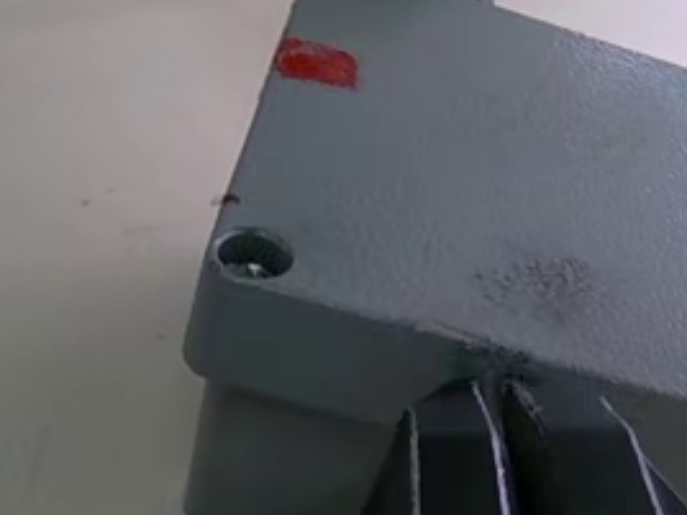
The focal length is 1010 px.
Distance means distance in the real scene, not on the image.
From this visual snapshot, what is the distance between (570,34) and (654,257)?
5.0cm

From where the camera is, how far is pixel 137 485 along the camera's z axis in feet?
0.455

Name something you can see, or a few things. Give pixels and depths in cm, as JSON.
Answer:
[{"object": "lid", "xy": [516, 211], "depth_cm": 11.6}]

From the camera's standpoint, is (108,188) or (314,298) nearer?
(314,298)

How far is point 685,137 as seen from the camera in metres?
0.139

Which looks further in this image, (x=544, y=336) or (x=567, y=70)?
(x=567, y=70)

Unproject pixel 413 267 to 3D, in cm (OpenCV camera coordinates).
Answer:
(0.7, 0.1, 10.4)

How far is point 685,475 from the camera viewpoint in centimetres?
10.6

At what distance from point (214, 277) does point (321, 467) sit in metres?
0.032

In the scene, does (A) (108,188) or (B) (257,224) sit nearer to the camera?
(B) (257,224)

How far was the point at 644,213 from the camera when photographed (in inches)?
4.81

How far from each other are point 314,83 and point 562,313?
46 millimetres

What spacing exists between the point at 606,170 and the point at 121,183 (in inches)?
3.77

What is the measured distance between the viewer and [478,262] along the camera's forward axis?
0.107 meters

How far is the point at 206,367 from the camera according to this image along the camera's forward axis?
0.355 ft

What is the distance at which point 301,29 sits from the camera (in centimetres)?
14.0

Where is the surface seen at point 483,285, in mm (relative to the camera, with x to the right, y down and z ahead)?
(15, 3, 105)

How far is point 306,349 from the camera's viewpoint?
10.3 centimetres
